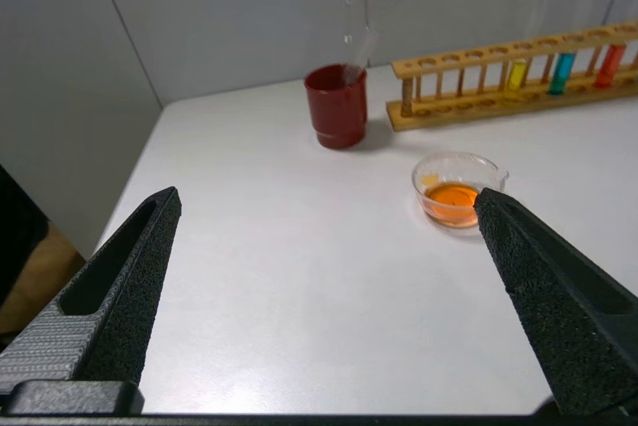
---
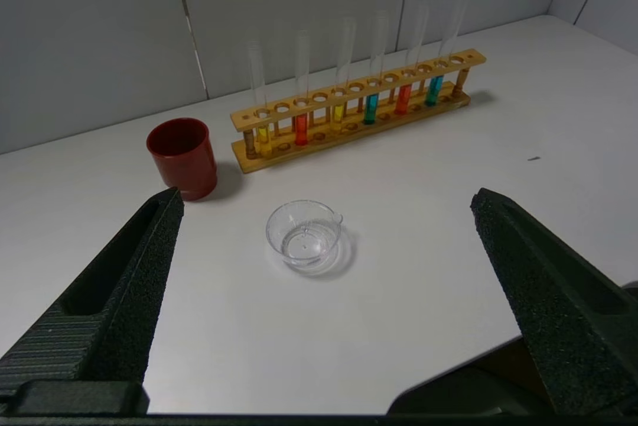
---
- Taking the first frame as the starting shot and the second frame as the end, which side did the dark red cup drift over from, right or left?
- Right
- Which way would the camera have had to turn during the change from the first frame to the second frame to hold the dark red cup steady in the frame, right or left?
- Left
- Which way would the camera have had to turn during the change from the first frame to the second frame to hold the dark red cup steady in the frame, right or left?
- Left
